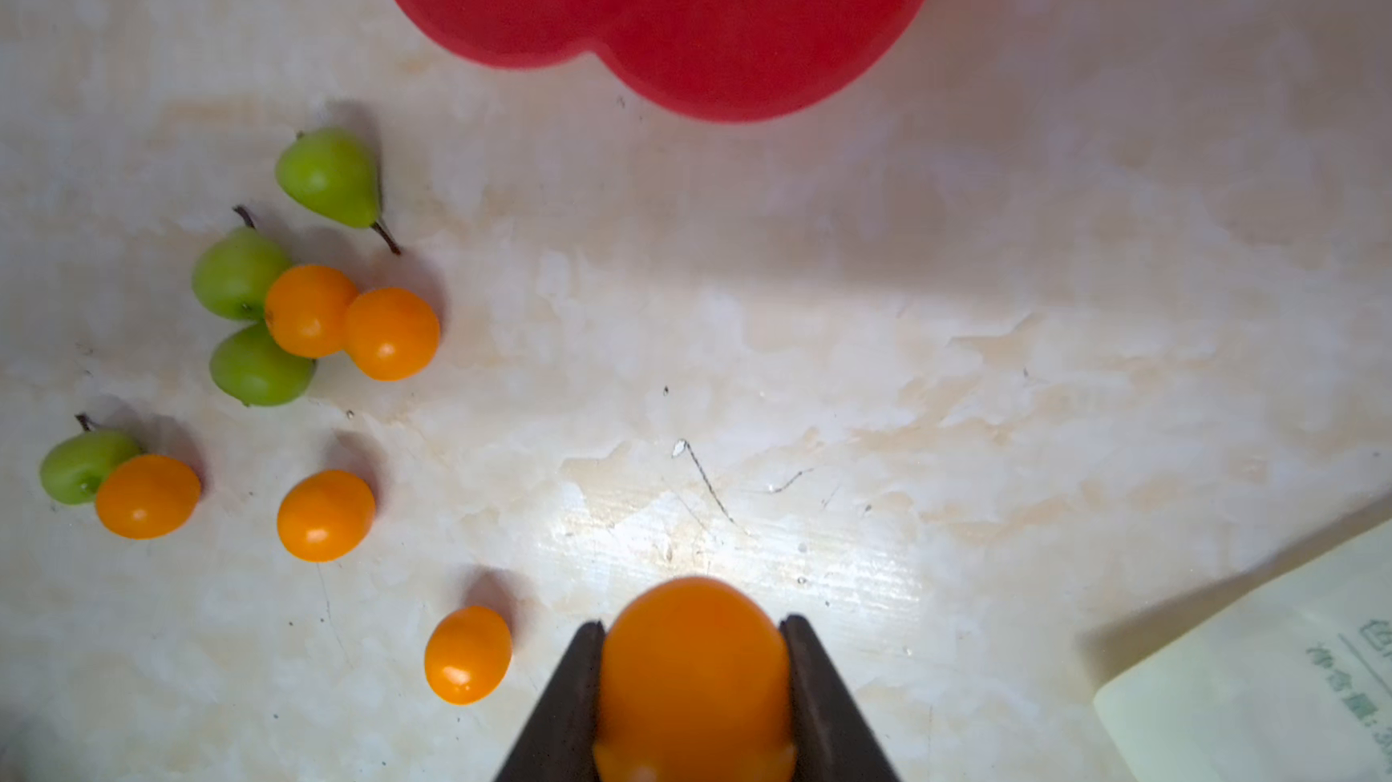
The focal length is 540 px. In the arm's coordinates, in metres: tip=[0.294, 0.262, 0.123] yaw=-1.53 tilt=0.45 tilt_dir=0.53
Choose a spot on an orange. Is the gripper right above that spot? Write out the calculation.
Orange: pixel (692, 715)
Spot straight below the gripper: (689, 648)
Offset right in the picture ≈ 0.005 m
Offset up in the picture ≈ 0.003 m
Picture right, in the arm's axes = (cos(yaw), sin(yaw)) = (cos(-1.53), sin(-1.53)) = (0.041, -0.999)
Picture up, in the arm's axes = (-sin(yaw), cos(yaw)) = (0.999, 0.041)
Move = offset right * picture right + offset up * picture up = 0.005 * (0.041, -0.999) + 0.003 * (0.999, 0.041) = (0.003, -0.005) m
New position = tip + move = (0.294, 0.262) + (0.003, -0.005) = (0.297, 0.257) m
Length of the move = sqrt(0.003^2 + (-0.005)^2) = 0.006 m
Lined up (within 0.02 m)? 0.006 < 0.02, so yes
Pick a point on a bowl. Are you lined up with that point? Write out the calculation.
Bowl: pixel (696, 34)
Spot straight below the gripper: (689, 648)
Offset right in the picture ≈ -0.013 m
Offset up in the picture ≈ 0.127 m
Picture right, in the arm's axes = (cos(yaw), sin(yaw)) = (cos(-1.53), sin(-1.53)) = (0.041, -0.999)
Picture up, in the arm's axes = (-sin(yaw), cos(yaw)) = (0.999, 0.041)
Move = offset right * picture right + offset up * picture up = -0.013 * (0.041, -0.999) + 0.127 * (0.999, 0.041) = (0.126, 0.018) m
New position = tip + move = (0.294, 0.262) + (0.126, 0.018) = (0.420, 0.280) m
Length of the move = sqrt(0.126^2 + 0.018^2) = 0.127 m
Lined up (within 0.02 m)? 0.127 >= 0.02, so no
